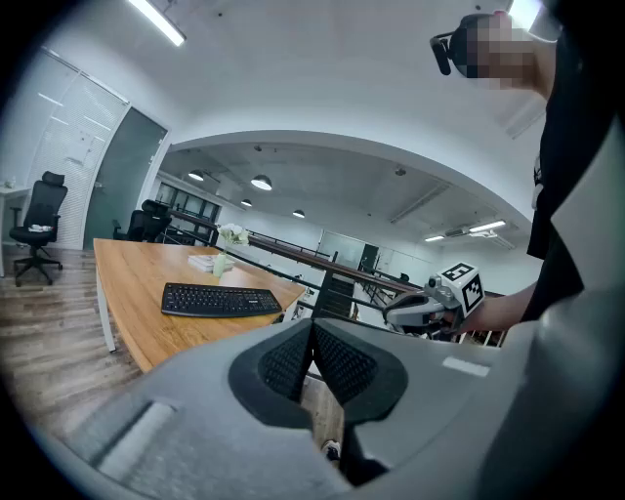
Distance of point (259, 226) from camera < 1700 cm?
Yep

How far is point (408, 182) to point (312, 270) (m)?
~5.027 m

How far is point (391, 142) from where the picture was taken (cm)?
Maybe 110.0 cm.

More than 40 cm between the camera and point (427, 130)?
Yep

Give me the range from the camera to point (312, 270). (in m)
Depth: 6.603 m.

